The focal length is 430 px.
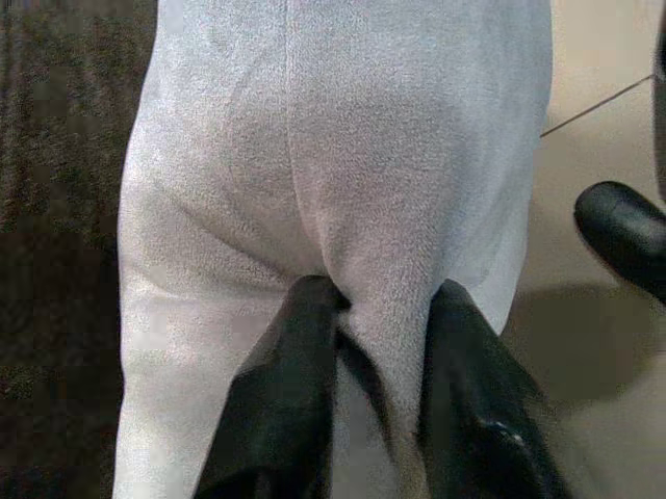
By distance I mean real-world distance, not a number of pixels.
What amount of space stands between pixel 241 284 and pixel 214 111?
0.04 metres

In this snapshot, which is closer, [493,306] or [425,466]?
[425,466]

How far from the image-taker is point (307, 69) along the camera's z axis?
0.245ft

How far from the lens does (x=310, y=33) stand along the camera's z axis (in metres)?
0.07

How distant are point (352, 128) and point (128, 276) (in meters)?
0.08

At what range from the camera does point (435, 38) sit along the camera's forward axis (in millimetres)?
77

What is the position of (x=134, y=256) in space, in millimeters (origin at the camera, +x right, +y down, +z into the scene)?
(-55, 2, 116)

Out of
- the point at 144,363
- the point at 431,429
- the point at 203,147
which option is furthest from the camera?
the point at 144,363

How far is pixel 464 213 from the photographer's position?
0.264 feet

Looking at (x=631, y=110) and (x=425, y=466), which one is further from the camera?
(x=631, y=110)

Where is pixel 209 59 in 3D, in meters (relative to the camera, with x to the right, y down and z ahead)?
(-0.026, -0.039, 0.086)

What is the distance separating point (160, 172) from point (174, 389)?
0.179 feet

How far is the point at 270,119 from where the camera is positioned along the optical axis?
0.256 feet

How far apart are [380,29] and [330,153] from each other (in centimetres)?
2.3

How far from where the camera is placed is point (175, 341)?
0.371ft

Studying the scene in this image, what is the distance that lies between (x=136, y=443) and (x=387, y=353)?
0.245 feet

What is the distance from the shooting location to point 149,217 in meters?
0.11

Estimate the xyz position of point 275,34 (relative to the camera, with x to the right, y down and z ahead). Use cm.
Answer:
(-1.1, -4.0, 7.8)

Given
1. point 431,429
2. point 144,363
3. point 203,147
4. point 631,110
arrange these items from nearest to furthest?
1. point 431,429
2. point 203,147
3. point 144,363
4. point 631,110

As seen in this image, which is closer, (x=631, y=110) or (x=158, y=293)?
(x=158, y=293)

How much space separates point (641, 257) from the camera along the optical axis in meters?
0.47

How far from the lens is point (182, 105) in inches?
3.59

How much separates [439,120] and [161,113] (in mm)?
64
